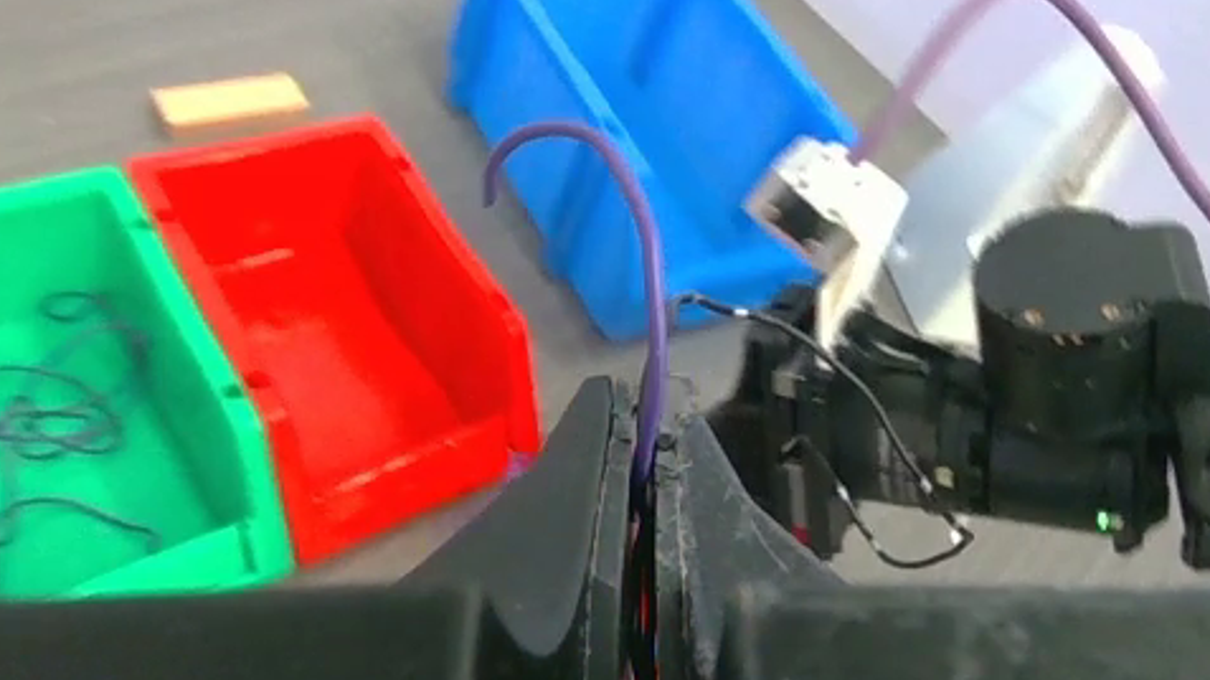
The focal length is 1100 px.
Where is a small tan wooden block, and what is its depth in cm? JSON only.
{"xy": [247, 100], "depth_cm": 59.9}
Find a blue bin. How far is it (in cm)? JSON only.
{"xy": [612, 36], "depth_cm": 72.4}
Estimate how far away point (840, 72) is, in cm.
86.0
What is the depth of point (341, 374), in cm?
52.1
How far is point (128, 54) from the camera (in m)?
0.605
